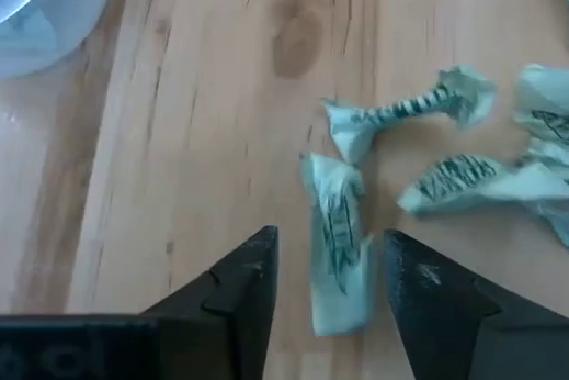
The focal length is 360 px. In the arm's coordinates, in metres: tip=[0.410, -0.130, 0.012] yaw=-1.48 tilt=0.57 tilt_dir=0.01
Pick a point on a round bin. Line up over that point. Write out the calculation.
Round bin: at (43, 32)
Spot straight below the gripper: (334, 248)
Gap right in the image ≈ -0.100 m
Gap up in the image ≈ 0.072 m
Image right, in the arm's axes = (cos(yaw), sin(yaw)) = (cos(-1.48), sin(-1.48)) = (0.091, -0.996)
Image up, in the arm's axes = (-sin(yaw), cos(yaw)) = (0.996, 0.091)
Move = gap right * image right + gap up * image up = -0.100 * (0.091, -0.996) + 0.072 * (0.996, 0.091) = (0.063, 0.106) m
New position = tip + move = (0.410, -0.130) + (0.063, 0.106) = (0.473, -0.024) m
Length of the move = sqrt(0.063^2 + 0.106^2) = 0.123 m
Lined up before the move (within 0.02 m)? 0.123 >= 0.02, so no
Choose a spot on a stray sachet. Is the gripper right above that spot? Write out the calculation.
Stray sachet: at (462, 95)
Spot straight below the gripper: (334, 248)
Gap right in the image ≈ 0.038 m
Gap up in the image ≈ 0.046 m
Image right, in the arm's axes = (cos(yaw), sin(yaw)) = (cos(-1.48), sin(-1.48)) = (0.091, -0.996)
Image up, in the arm's axes = (-sin(yaw), cos(yaw)) = (0.996, 0.091)
Move = gap right * image right + gap up * image up = 0.038 * (0.091, -0.996) + 0.046 * (0.996, 0.091) = (0.049, -0.034) m
New position = tip + move = (0.410, -0.130) + (0.049, -0.034) = (0.459, -0.164) m
Length of the move = sqrt(0.049^2 + (-0.034)^2) = 0.060 m
Lined up (within 0.02 m)? 0.060 >= 0.02, so no
